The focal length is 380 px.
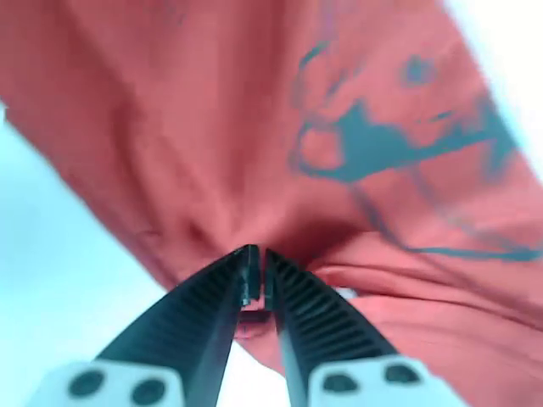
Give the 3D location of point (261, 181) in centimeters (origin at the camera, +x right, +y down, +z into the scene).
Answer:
(-0.7, -0.8, 14.1)

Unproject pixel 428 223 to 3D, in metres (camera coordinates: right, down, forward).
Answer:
(0.055, 0.007, 0.142)

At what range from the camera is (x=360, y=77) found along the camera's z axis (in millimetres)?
131

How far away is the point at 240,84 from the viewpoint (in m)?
0.132

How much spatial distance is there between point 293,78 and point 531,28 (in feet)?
0.283

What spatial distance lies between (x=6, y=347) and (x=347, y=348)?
0.471ft

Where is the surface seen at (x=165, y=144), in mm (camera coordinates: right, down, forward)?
(-42, -22, 140)

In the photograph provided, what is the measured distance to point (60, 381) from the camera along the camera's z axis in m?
0.071

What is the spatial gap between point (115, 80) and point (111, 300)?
0.083m

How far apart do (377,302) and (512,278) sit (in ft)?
0.166

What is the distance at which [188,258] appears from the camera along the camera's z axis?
14.9cm

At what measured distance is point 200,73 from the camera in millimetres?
131

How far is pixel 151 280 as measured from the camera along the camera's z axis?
151 millimetres

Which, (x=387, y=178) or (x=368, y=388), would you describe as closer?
(x=368, y=388)

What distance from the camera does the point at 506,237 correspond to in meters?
0.140

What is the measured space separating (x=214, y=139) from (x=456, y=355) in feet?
0.420

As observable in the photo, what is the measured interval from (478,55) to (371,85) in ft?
0.133

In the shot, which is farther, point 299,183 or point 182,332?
point 299,183

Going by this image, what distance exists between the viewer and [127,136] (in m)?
0.139

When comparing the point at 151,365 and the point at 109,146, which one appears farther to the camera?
the point at 109,146

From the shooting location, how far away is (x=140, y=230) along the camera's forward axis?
0.480 feet
